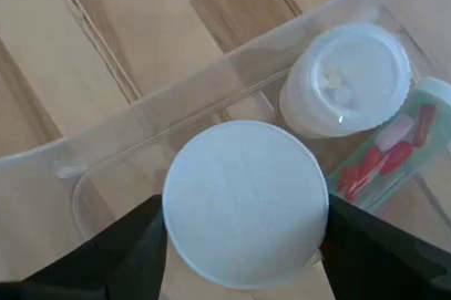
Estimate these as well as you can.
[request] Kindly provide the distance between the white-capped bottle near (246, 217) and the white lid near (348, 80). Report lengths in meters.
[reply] 0.048 m
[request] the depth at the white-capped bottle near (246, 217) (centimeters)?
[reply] 9.3 cm
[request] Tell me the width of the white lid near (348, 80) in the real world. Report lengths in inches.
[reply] 1.1 in
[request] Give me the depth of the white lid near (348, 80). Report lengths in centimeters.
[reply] 10.1 cm
